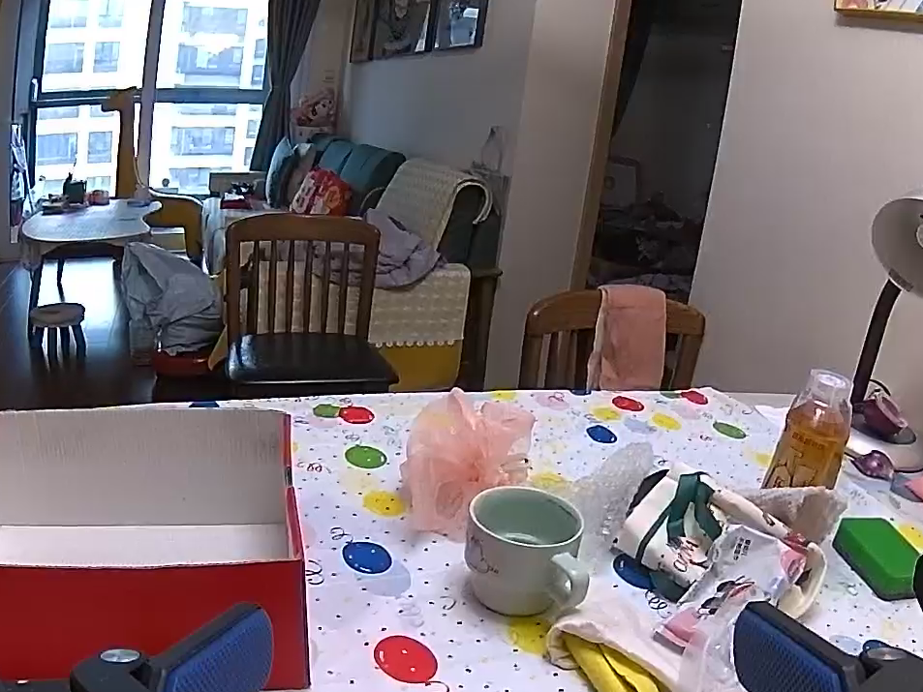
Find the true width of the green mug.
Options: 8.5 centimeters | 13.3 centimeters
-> 8.5 centimeters
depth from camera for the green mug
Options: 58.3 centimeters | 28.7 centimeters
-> 58.3 centimeters
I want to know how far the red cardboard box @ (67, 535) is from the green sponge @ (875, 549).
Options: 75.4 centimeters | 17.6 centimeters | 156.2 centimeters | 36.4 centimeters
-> 75.4 centimeters
